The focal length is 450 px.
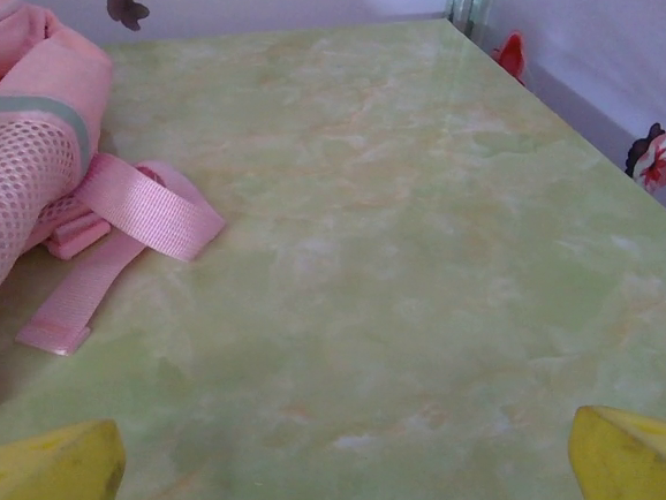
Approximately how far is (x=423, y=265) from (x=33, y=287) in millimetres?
175

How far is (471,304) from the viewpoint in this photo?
0.647ft

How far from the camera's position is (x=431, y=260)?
8.46 inches

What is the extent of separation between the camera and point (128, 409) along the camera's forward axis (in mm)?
159

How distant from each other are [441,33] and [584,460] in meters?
0.404

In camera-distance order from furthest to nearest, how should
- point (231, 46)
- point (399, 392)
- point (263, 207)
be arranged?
point (231, 46)
point (263, 207)
point (399, 392)

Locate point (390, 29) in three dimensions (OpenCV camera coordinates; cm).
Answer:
(5.2, -20.2, 41.3)

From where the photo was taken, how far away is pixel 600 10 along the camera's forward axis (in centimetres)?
32.8

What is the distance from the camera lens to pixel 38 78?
0.609 ft

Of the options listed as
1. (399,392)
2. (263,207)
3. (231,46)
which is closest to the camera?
(399,392)

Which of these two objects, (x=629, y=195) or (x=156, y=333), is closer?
(x=156, y=333)

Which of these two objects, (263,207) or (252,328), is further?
(263,207)

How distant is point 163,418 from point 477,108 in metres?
0.279

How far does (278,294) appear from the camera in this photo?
0.198m

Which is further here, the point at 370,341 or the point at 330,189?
the point at 330,189

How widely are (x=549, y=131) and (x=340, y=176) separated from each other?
152 mm

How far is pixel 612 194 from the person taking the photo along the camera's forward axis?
256mm

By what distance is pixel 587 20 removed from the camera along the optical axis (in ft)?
1.114

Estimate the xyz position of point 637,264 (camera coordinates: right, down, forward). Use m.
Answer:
(0.150, 0.007, 0.218)

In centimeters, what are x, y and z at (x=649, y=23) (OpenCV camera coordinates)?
(21.0, -15.0, 29.6)

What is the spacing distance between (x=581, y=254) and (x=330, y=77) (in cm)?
22.0

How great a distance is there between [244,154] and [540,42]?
288 millimetres

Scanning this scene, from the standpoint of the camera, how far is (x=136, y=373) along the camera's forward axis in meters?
0.169
